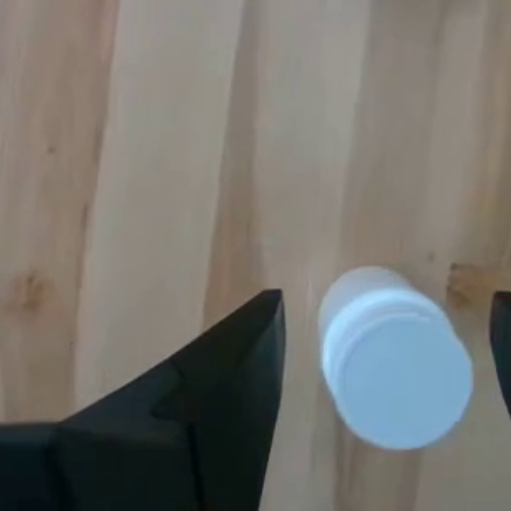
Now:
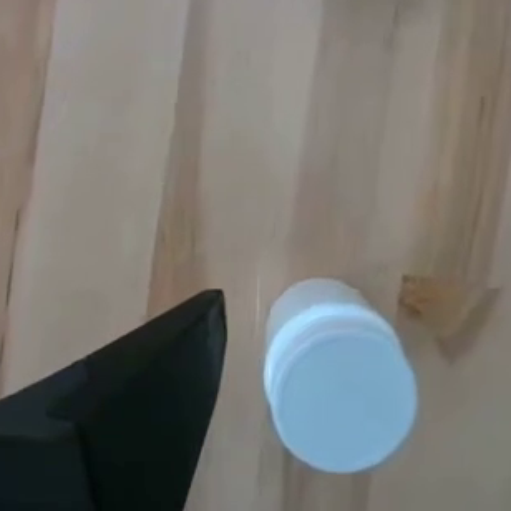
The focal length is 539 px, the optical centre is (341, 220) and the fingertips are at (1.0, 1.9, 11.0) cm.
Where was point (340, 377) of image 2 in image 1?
[397, 360]
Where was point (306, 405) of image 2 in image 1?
[365, 388]
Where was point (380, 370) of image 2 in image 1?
[436, 353]
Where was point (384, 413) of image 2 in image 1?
[438, 393]
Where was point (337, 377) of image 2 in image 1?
[394, 359]
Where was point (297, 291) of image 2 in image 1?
[349, 278]
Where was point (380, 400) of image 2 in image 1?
[436, 381]
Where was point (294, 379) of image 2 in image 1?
[352, 364]
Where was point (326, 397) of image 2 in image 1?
[384, 378]
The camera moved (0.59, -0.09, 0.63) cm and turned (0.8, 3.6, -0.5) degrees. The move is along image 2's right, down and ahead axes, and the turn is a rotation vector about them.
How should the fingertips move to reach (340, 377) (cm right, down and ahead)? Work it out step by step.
Same point in image 1: (397, 360)
Lens distortion: small
With the camera's turn undone = (397, 360) rotated by (-0.8, -3.6, 0.5) degrees = (362, 368)
Parallax in x = 362 - 340 = 22 px
Pixels from centre = 362 - 341 = 21 px
Depth = (focal length * move right - pixels from centre * move ahead) / parallax = (539 * 0.59 - 21 * 0.63) / 22 = (318.01 - 13.23) / 22 = 304.78 / 22 = 13.9 cm
Right of the camera = (x - centre x) * depth / focal length = (340 - 341) * 13.9 / 539 = 0.0 cm
Down from the camera = (y - centre y) * depth / focal length = (377 - 220) * 13.9 / 539 = 4.0 cm
From the fingertips = (right, down, depth) - fingertips = (0.0, 4.0, 13.9) - (1.0, 1.9, 11.0) = (-1.0, 2.1, 2.9) cm
Would closing now pinch that exact spot? no
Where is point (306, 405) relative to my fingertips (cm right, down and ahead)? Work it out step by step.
Same point in image 1: (365, 388)
Lens distortion: small
With the camera's turn undone = (365, 388) rotated by (-0.8, -3.6, 0.5) degrees = (330, 396)
Parallax in x = 330 - 306 = 24 px
Pixels from centre = 330 - 341 = -11 px
Depth = (focal length * move right - pixels from centre * move ahead) / parallax = (539 * 0.59 - (-11) * 0.63) / 24 = (318.01 - (-6.93)) / 24 = 324.94 / 24 = 13.5 cm
Right of the camera = (x - centre x) * depth / focal length = (306 - 341) * 13.5 / 539 = -0.9 cm
Down from the camera = (y - centre y) * depth / focal length = (405 - 220) * 13.5 / 539 = 4.6 cm
From the fingertips = (right, down, depth) - fingertips = (-0.9, 4.6, 13.5) - (1.0, 1.9, 11.0) = (-1.9, 2.7, 2.5) cm
Would closing now pinch that exact spot? no
